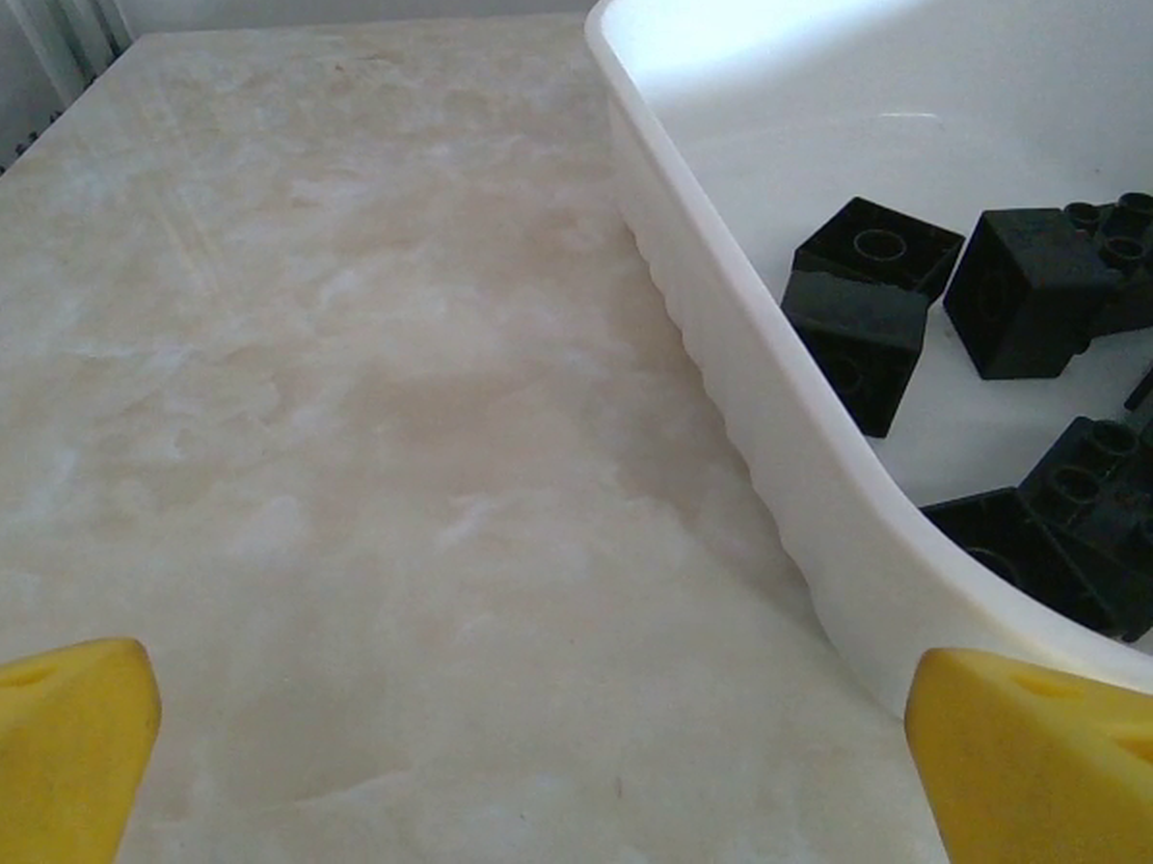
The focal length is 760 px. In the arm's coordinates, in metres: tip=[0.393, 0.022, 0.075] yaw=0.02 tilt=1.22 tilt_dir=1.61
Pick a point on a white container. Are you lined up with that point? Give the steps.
White container: pixel (936, 78)
Going straight down, the gripper lands at: (545, 827)
Error right in the image: about 0.137 m
Error up in the image: about 0.221 m
Image right, in the arm's axes = (cos(yaw), sin(yaw)) = (cos(0.02), sin(0.02)) = (1.000, 0.020)
Image up, in the arm's axes = (-sin(yaw), cos(yaw)) = (-0.020, 1.000)
Move = error right * image right + error up * image up = 0.137 * (1.000, 0.020) + 0.221 * (-0.020, 1.000) = (0.133, 0.224) m
New position = tip + move = (0.393, 0.022) + (0.133, 0.224) = (0.526, 0.246) m
Distance to move = sqrt(0.133^2 + 0.224^2) = 0.261 m
Lined up (within 0.02 m)? 0.261 >= 0.02, so no
